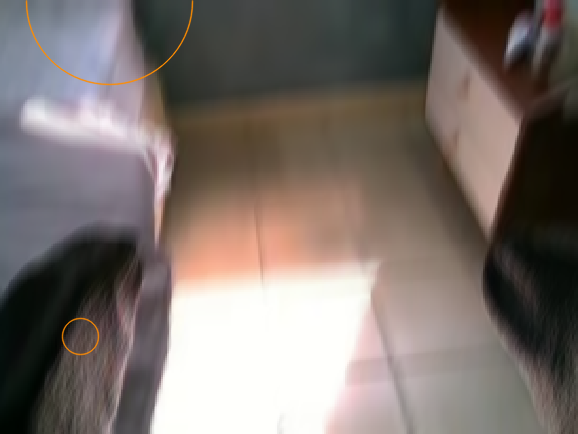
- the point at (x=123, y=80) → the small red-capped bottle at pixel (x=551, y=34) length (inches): 24.7
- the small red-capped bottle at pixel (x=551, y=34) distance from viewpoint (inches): 32.5
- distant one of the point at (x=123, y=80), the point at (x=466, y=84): point at (x=466, y=84)
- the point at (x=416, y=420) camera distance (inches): 33.9
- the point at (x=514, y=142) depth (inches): 33.2
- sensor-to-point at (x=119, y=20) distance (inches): 34.6
